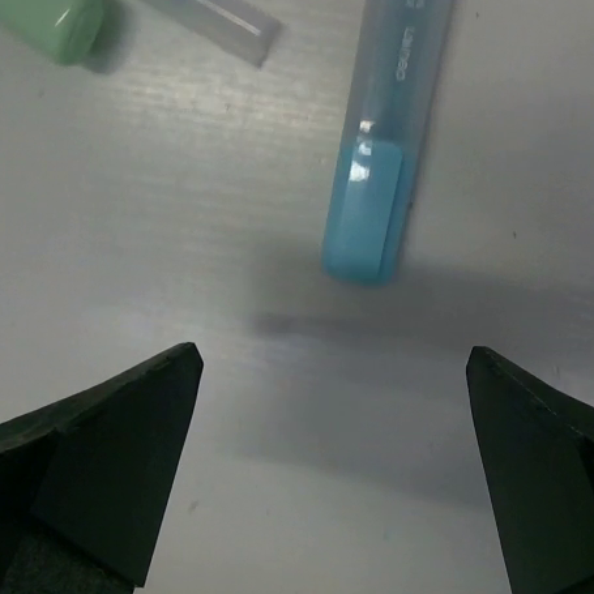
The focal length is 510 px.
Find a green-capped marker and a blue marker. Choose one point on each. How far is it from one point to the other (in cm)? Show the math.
Green-capped marker: at (56, 16), depth ≈ 14.5 cm
Blue marker: at (407, 15), depth ≈ 14.7 cm
Offset across the image ≈ 10.1 cm
Depth offset = 14.7 - 14.5 = 0.2 cm
Distance = √(offset across the image² + depth offset²) = √(10.1² + 0.2²) = 10.1 cm
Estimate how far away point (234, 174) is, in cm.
16.8
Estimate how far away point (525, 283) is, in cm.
17.0
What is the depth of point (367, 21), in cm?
15.2
